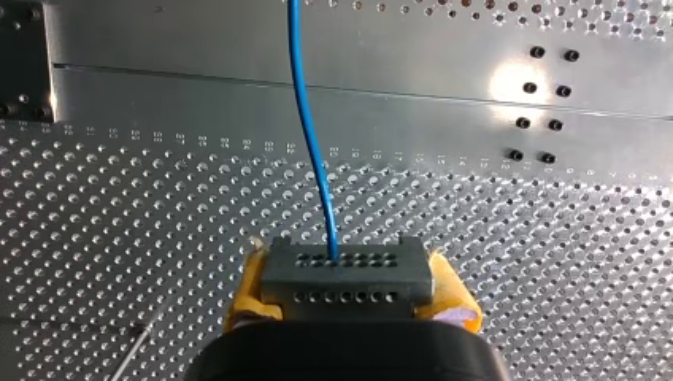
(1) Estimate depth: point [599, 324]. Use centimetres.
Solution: 49.8 cm from the camera.
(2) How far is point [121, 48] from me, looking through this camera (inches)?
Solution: Roughly 16.1 in.
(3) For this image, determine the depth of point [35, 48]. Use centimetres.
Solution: Roughly 40.5 cm from the viewpoint.
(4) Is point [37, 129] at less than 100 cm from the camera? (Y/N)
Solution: Y.
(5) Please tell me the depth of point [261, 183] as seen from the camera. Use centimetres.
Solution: Its depth is about 44.7 cm.
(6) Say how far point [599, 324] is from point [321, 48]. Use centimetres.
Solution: 39.4 cm
